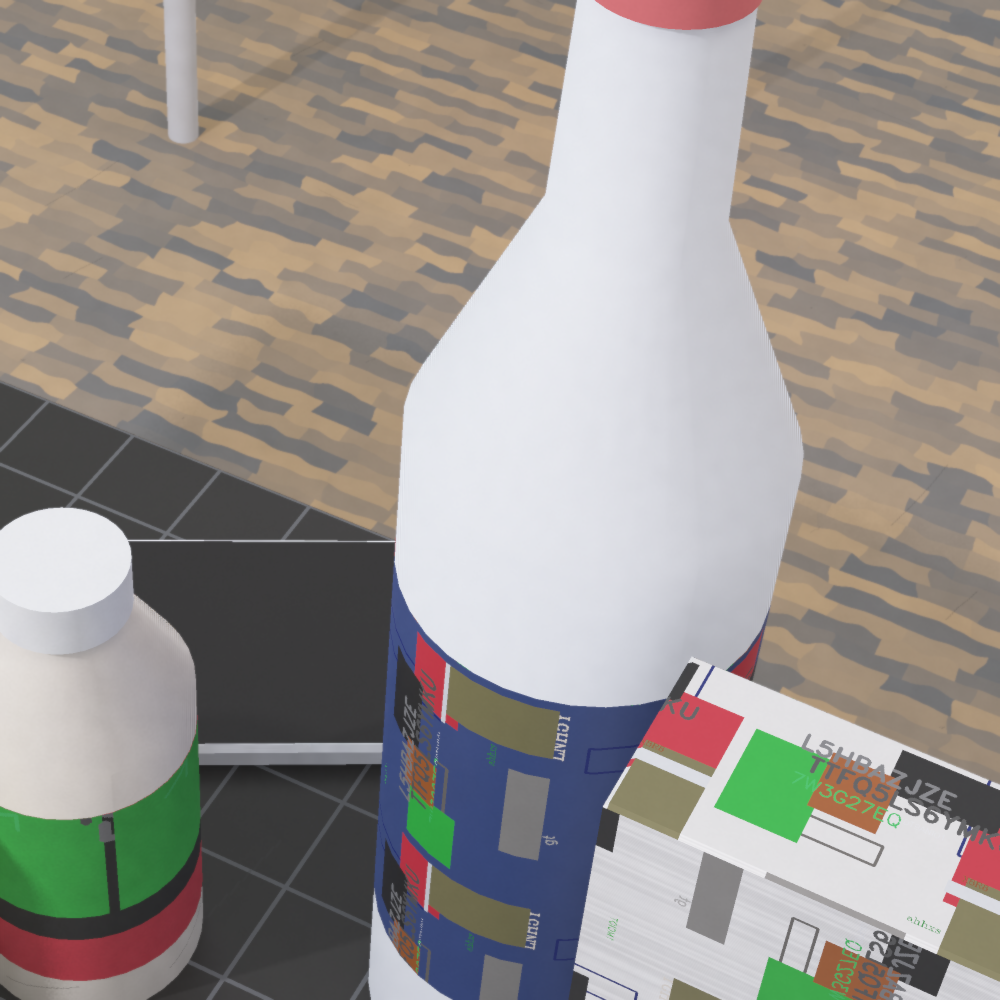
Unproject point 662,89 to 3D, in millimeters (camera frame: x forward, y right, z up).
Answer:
(349, 25, 64)

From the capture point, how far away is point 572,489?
0.39m

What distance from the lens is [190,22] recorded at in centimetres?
197.4

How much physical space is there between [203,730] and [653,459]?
238 millimetres

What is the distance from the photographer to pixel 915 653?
1.68m

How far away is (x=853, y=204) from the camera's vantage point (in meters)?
2.07

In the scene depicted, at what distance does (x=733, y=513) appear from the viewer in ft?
1.30

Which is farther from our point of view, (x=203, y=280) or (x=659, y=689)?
(x=203, y=280)

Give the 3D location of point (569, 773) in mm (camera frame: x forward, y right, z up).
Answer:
(432, 14, -53)

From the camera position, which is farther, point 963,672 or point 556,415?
point 963,672

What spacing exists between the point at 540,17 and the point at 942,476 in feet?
2.36

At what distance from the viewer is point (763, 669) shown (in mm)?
1653

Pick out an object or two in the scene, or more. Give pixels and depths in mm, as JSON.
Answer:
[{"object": "bottle", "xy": [92, 770], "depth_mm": 471}]

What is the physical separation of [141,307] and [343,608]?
1310 mm

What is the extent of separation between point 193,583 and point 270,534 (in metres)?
0.04

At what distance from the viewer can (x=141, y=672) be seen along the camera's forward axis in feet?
1.55

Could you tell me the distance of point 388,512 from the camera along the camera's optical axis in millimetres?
1740

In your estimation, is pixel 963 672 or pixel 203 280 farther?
pixel 203 280
